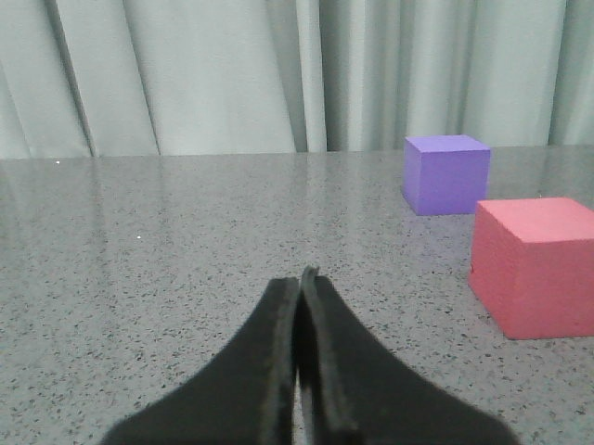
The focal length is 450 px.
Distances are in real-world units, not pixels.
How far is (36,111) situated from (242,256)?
443mm

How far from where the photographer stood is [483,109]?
647 mm

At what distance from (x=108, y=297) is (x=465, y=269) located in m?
0.246

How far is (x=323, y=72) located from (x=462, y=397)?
1.675ft

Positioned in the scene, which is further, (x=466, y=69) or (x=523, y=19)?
(x=466, y=69)

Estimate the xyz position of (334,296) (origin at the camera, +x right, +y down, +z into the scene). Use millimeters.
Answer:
(9, 22, 106)

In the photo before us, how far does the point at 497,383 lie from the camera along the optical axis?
220 millimetres

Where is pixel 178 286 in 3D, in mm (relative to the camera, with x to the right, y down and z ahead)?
(-82, 59, 314)

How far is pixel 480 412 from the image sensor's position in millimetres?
63

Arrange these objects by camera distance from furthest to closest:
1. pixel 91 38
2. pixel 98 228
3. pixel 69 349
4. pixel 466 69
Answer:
pixel 466 69
pixel 91 38
pixel 98 228
pixel 69 349

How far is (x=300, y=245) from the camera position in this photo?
36.7 centimetres

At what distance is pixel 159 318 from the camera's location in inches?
11.02

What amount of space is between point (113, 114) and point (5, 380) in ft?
1.499

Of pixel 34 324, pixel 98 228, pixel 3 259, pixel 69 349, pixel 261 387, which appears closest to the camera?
pixel 261 387

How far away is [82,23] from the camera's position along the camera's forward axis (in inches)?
22.83

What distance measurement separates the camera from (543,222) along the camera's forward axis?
0.251m

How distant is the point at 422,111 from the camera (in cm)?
63.4

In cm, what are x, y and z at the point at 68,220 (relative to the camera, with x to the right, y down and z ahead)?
(-21.7, 1.7, 43.4)

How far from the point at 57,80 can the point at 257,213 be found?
0.374 meters

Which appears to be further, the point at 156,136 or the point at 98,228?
the point at 156,136

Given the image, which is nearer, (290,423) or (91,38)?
(290,423)

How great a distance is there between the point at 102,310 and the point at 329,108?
0.457 metres

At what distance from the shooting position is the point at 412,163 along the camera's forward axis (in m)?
0.429
